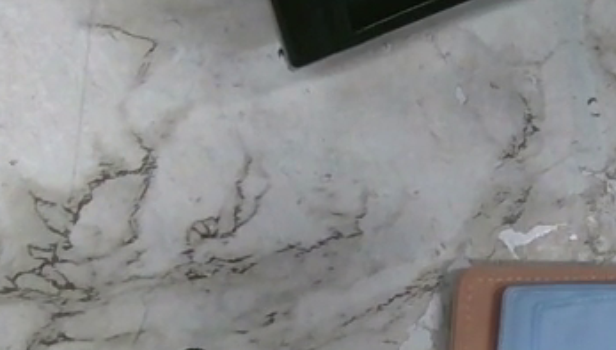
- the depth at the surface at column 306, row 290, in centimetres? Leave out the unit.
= 21.2
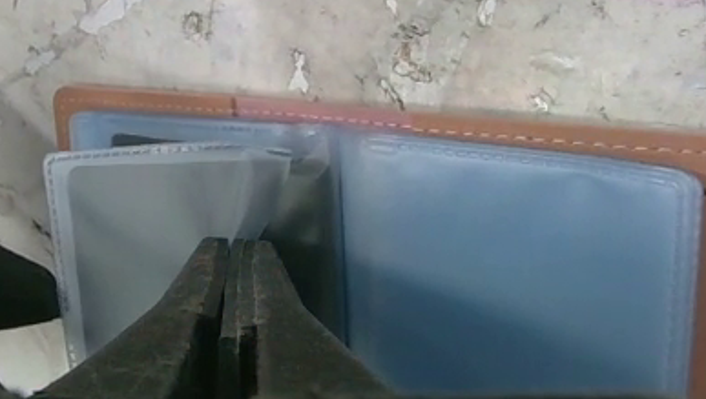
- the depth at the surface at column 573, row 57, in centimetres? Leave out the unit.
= 12.7
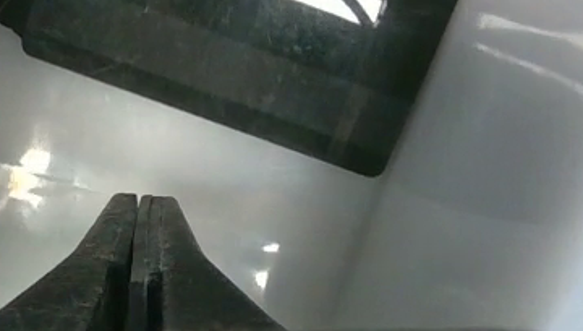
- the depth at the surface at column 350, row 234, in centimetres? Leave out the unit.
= 17.3
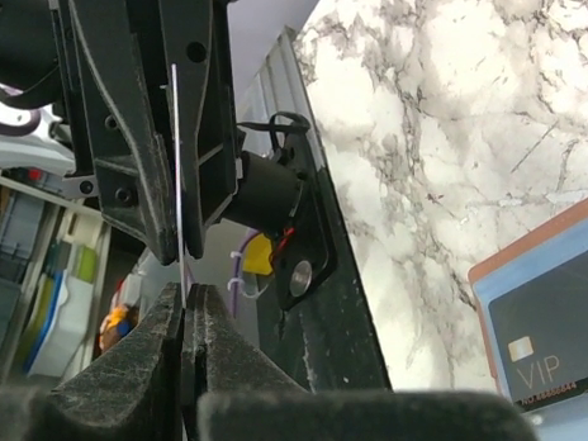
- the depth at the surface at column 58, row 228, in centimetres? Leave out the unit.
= 250.1
